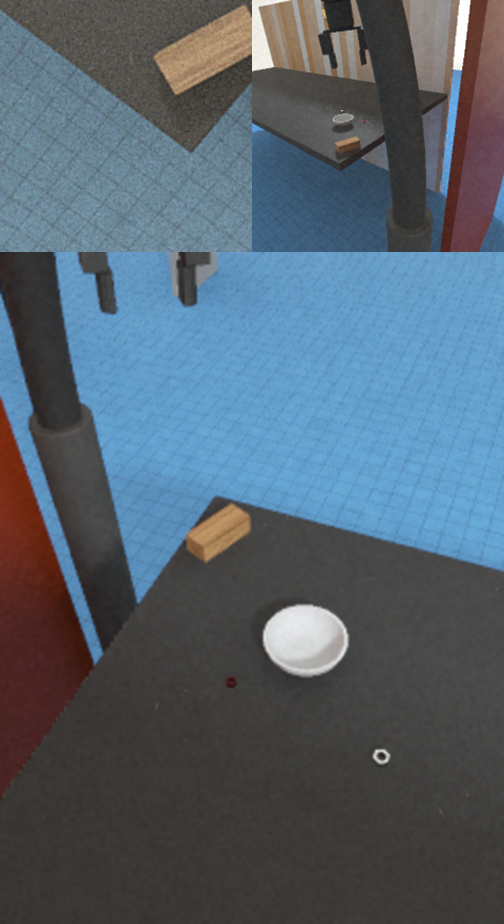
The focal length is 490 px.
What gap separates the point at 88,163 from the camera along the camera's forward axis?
116.0cm

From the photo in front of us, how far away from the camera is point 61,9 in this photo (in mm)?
374

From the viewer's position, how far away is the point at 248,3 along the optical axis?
0.349 metres

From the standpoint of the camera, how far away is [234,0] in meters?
0.350

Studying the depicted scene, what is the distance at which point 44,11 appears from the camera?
0.376 m

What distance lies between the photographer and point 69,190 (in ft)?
3.888

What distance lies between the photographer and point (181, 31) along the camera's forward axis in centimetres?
36.3

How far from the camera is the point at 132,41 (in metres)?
0.371
